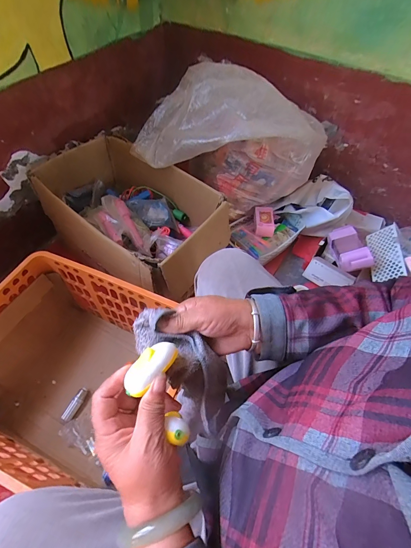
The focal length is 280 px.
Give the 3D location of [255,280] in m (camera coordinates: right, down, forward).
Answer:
(0.080, 0.010, 0.458)

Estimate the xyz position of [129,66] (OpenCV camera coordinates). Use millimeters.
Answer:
(-315, -862, 1185)

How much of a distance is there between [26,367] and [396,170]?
1371 mm

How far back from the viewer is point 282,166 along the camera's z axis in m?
0.886

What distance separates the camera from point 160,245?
86.3 cm

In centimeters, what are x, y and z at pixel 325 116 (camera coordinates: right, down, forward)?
(44.2, -57.8, 104.8)

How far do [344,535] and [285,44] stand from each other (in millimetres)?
1297

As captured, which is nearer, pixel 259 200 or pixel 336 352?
pixel 336 352

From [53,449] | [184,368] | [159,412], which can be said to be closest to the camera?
[159,412]

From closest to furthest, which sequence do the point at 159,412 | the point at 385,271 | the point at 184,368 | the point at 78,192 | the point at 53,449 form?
1. the point at 159,412
2. the point at 184,368
3. the point at 53,449
4. the point at 385,271
5. the point at 78,192

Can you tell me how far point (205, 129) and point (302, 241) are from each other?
22.93 inches

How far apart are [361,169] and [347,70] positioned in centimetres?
34.6

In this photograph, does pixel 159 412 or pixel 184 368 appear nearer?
pixel 159 412

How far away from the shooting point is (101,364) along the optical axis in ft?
2.744

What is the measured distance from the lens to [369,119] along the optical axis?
3.189 feet

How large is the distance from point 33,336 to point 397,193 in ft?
4.422

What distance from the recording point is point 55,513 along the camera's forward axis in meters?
0.315

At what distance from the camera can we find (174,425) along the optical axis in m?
0.259

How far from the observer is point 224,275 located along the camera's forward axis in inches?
18.09

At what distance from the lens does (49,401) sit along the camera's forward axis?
0.778m

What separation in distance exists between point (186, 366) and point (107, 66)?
1.212 meters

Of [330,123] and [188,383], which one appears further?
[330,123]

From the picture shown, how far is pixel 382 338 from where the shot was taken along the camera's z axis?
26.1 cm
